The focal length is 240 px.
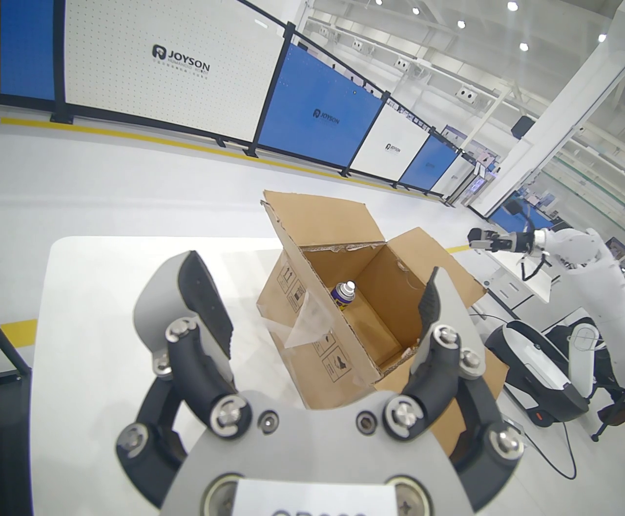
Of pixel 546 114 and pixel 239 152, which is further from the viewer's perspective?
pixel 546 114

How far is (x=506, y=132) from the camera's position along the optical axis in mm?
5872

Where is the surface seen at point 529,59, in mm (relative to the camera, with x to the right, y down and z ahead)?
(5440, -5149, 5315)

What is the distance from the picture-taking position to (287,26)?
180.1cm

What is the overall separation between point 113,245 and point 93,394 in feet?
0.86

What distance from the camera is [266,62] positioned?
75.88 inches

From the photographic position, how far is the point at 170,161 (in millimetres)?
1710

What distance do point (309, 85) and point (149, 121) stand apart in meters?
1.48

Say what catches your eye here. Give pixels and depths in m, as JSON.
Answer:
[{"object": "box", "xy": [322, 219], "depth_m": 0.473}]

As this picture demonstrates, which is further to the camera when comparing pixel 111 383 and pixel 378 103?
pixel 378 103

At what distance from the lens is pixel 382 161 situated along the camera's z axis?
3.56m

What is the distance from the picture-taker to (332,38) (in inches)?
222.58

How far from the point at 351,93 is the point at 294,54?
0.79 meters

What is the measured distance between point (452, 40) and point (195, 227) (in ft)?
28.41

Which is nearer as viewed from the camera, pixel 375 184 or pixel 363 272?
pixel 363 272

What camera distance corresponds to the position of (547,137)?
483.9 centimetres

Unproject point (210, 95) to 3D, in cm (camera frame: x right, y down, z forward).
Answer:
(-91.7, -137.7, 190.4)

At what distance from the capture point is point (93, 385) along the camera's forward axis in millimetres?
271
